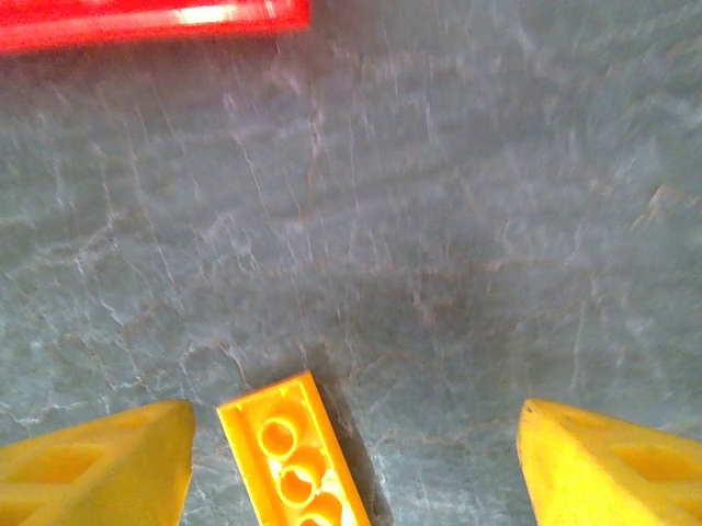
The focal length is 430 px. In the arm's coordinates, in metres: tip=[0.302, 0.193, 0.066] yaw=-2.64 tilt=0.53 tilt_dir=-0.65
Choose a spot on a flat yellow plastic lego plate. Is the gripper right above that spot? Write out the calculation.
Flat yellow plastic lego plate: at (296, 455)
Spot straight below the gripper: (392, 369)
Error right in the picture ≈ -0.030 m
Error up in the picture ≈ -0.027 m
Picture right, in the arm's axes = (cos(yaw), sin(yaw)) = (cos(-2.64), sin(-2.64)) = (-0.877, -0.481)
Picture up, in the arm's axes = (-sin(yaw), cos(yaw)) = (0.481, -0.877)
Move = error right × picture right + error up × picture up = -0.030 × (-0.877, -0.481) + (-0.027) × (0.481, -0.877) = (0.013, 0.038) m
Goal = tip + move = (0.302, 0.193) + (0.013, 0.038) = (0.315, 0.231) m
Length of the move = √(0.013² + 0.038²) = 0.040 m
Lined up (within 0.02 m)? 0.040 ≥ 0.02, so no
